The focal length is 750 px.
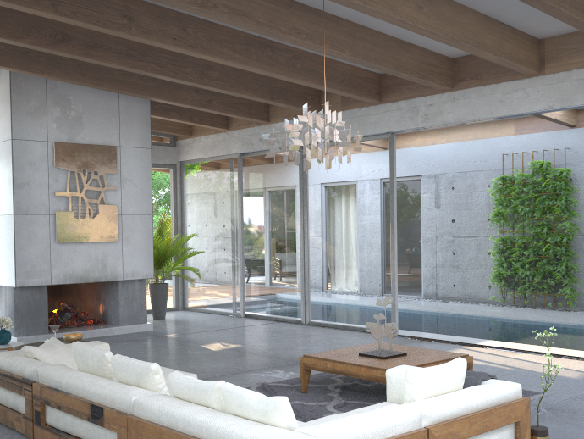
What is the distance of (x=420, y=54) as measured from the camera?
878cm

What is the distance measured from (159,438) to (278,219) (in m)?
8.06

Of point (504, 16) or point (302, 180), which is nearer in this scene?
point (504, 16)

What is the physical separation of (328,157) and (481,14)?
2.82 metres

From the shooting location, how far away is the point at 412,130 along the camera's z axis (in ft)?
32.1

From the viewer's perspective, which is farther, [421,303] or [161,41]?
[421,303]

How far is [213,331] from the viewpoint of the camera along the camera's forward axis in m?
10.8

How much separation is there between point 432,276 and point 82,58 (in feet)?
28.1

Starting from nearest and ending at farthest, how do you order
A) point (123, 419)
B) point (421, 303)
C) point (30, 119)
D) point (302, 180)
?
point (123, 419) → point (30, 119) → point (302, 180) → point (421, 303)

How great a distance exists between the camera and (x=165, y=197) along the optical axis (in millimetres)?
13771

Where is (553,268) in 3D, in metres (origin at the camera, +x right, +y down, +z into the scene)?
(4.41, 0.82, 12.57)

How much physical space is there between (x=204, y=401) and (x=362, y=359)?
2524 mm

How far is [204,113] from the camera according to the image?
12.3 metres

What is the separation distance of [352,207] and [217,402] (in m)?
6.93

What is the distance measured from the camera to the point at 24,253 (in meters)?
9.87

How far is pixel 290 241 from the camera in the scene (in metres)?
11.7

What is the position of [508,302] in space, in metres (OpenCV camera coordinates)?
(3.92, 1.51, 13.49)

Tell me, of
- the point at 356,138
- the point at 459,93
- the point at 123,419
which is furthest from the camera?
the point at 459,93

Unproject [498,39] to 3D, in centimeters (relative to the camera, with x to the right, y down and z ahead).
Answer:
(213, -185, 777)

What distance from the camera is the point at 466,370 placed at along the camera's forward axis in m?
4.75

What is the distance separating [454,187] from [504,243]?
1.62m

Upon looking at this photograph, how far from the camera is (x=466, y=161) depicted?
14.2 m

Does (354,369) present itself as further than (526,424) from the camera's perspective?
Yes
